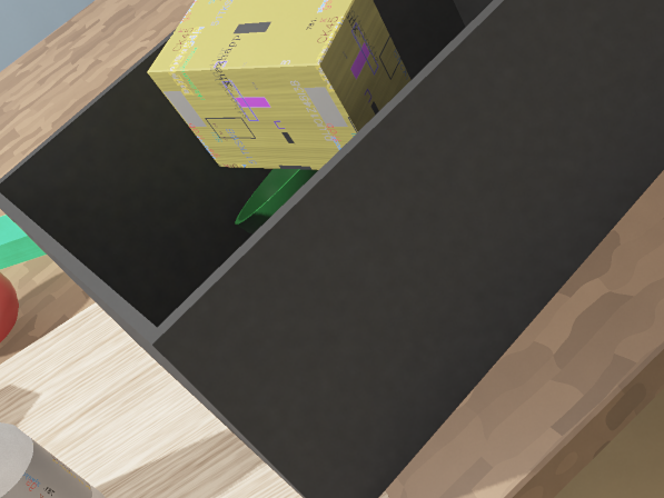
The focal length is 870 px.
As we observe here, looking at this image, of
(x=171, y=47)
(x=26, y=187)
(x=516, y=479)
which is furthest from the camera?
(x=26, y=187)

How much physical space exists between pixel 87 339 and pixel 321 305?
14.39 inches

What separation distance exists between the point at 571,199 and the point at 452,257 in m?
0.089

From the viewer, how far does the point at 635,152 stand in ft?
1.664

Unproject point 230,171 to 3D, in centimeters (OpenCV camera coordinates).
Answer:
(-7.5, -5.7, 65.1)

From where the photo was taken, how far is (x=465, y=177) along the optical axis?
43.4cm

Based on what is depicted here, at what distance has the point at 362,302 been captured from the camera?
41.9 centimetres

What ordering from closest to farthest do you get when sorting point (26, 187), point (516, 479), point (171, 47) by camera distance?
1. point (516, 479)
2. point (171, 47)
3. point (26, 187)

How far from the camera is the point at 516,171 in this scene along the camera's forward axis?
1.489 feet

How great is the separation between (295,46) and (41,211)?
235 mm

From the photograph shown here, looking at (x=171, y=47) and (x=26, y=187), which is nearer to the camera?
(x=171, y=47)

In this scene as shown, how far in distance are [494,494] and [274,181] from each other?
0.999ft

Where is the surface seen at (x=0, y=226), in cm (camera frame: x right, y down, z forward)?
(-32.6, -2.2, 88.1)

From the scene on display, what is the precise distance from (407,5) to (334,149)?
268mm

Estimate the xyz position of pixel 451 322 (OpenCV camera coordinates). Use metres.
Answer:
(0.063, 0.039, 0.459)

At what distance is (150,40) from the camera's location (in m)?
1.123

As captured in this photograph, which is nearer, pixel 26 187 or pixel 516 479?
pixel 516 479

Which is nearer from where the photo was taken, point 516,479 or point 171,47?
point 516,479

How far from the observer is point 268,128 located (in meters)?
0.484

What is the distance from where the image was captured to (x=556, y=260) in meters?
0.494

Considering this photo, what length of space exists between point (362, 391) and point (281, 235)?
0.334 ft

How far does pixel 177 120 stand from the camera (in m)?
0.615

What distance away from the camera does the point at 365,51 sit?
455 millimetres
